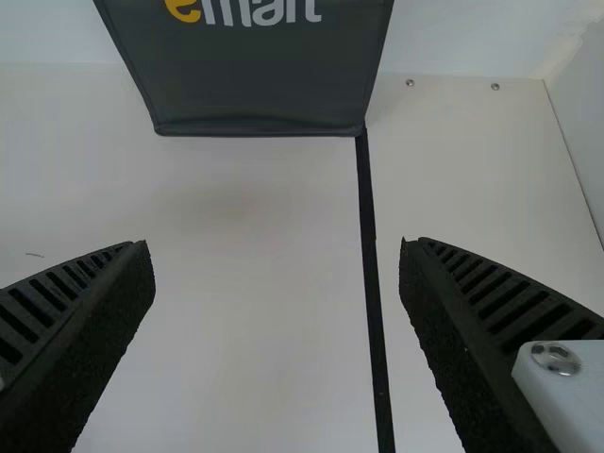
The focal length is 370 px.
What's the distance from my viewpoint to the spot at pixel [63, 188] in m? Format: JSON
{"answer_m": 0.483}
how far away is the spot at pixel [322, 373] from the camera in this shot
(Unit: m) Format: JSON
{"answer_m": 0.402}
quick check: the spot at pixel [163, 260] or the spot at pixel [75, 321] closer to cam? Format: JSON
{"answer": "spot at pixel [75, 321]"}
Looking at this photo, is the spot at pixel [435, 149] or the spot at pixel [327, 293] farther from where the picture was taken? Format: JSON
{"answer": "spot at pixel [435, 149]"}
